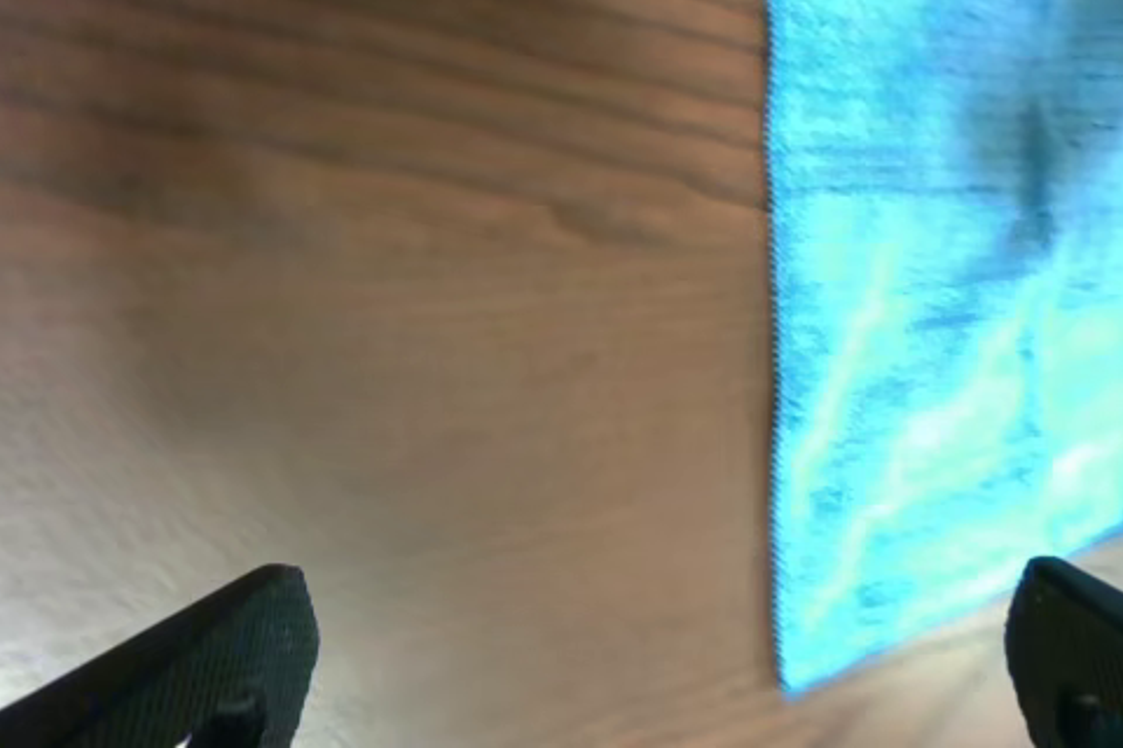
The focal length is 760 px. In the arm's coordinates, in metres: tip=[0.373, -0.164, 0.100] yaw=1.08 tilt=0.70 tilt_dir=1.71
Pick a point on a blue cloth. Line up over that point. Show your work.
Blue cloth: pixel (993, 176)
Where the gripper would land: (390, 441)
Error right in the picture ≈ 0.233 m
Error up in the picture ≈ 0.082 m
Picture right, in the arm's axes = (cos(yaw), sin(yaw)) = (cos(1.08), sin(1.08)) = (0.471, 0.882)
Picture up, in the arm's axes = (-sin(yaw), cos(yaw)) = (-0.882, 0.471)
Move = error right * picture right + error up * picture up = 0.233 * (0.471, 0.882) + 0.082 * (-0.882, 0.471) = (0.037, 0.244) m
Target = tip + move = (0.373, -0.164) + (0.037, 0.244) = (0.410, 0.080) m
Length of the move = sqrt(0.037^2 + 0.244^2) = 0.247 m
Lined up to begin with (within 0.02 m)? 0.247 >= 0.02, so no
